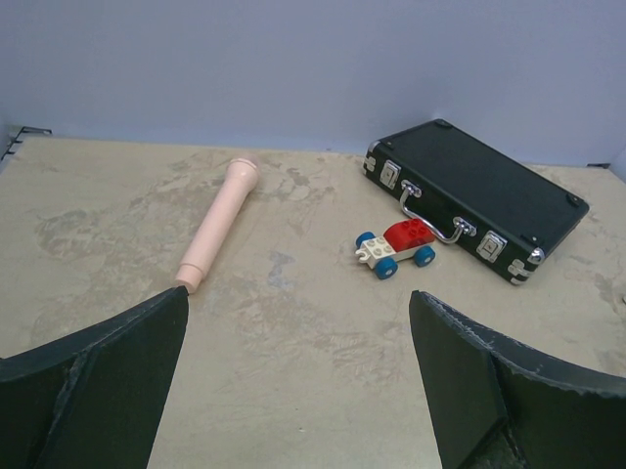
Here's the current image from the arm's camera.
gripper tip distance to the pink cylinder located at (242, 173) - 16 in
distance camera to the small brick toy car located at (407, 238) - 19 in
the small brick toy car located at (407, 238) lateral displacement - 5 in right
